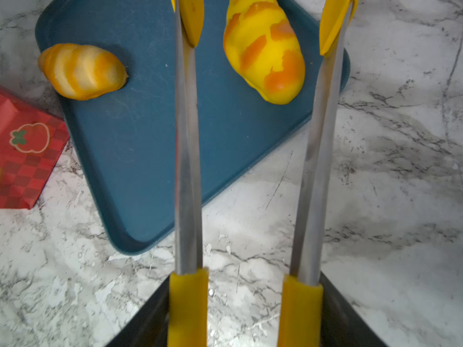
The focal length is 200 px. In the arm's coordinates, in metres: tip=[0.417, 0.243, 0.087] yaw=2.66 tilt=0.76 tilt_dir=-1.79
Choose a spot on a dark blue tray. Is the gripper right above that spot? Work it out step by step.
Dark blue tray: at (121, 126)
Where the gripper would land: (268, 260)
Gap right in the image: about -0.164 m
Gap up in the image: about 0.125 m
Image right, in the arm's axes = (cos(yaw), sin(yaw)) = (cos(2.66), sin(2.66)) = (-0.886, 0.463)
Image up, in the arm's axes = (-sin(yaw), cos(yaw)) = (-0.463, -0.886)
Move = gap right * image right + gap up * image up = -0.164 * (-0.886, 0.463) + 0.125 * (-0.463, -0.886) = (0.087, -0.187) m
New position = tip + move = (0.417, 0.243) + (0.087, -0.187) = (0.504, 0.056) m
Distance to move = sqrt(0.087^2 + (-0.187)^2) = 0.206 m
Lined up (within 0.02 m)? 0.206 >= 0.02, so no
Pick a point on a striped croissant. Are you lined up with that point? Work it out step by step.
Striped croissant: at (84, 71)
Where the gripper would land: (268, 260)
Gap right in the image: about -0.186 m
Gap up in the image: about 0.171 m
Image right, in the arm's axes = (cos(yaw), sin(yaw)) = (cos(2.66), sin(2.66)) = (-0.886, 0.463)
Image up, in the arm's axes = (-sin(yaw), cos(yaw)) = (-0.463, -0.886)
Move = gap right * image right + gap up * image up = -0.186 * (-0.886, 0.463) + 0.171 * (-0.463, -0.886) = (0.086, -0.238) m
New position = tip + move = (0.417, 0.243) + (0.086, -0.238) = (0.503, 0.005) m
Distance to move = sqrt(0.086^2 + (-0.238)^2) = 0.253 m
Lined up (within 0.02 m)? 0.253 >= 0.02, so no
